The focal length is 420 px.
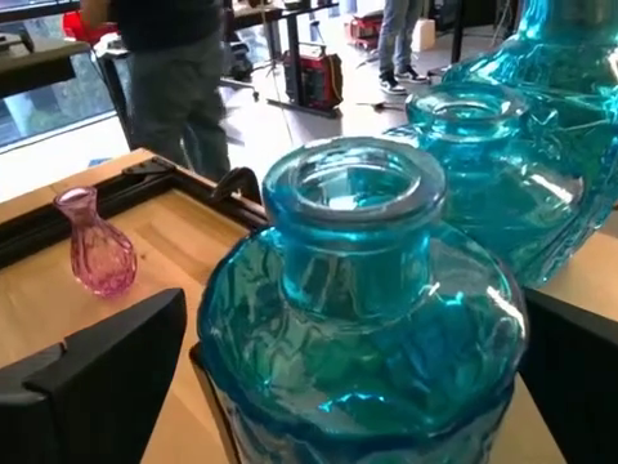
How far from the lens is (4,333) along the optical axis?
39.5cm

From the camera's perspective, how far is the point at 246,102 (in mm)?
3574

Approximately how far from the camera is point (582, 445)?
7.9cm

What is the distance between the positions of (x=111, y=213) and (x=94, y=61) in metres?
1.868

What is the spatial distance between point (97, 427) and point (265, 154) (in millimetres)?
2741

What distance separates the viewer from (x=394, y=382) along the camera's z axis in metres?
0.073

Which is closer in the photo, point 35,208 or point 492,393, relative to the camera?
point 492,393

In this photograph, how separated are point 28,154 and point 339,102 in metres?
2.287

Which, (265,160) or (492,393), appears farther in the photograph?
(265,160)

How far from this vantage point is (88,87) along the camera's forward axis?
3156 mm

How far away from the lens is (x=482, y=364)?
0.075 m

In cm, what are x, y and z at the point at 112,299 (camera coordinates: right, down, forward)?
(-20.1, 6.9, 42.2)

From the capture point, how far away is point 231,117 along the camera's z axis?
3324 millimetres

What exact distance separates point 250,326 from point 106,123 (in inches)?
145.23

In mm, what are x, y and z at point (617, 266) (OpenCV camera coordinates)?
(146, 16, 197)

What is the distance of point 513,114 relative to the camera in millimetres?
114

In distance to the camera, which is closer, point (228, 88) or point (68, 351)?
point (68, 351)

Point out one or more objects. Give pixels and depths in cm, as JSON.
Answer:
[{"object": "pink vase", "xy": [99, 245], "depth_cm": 40.0}]
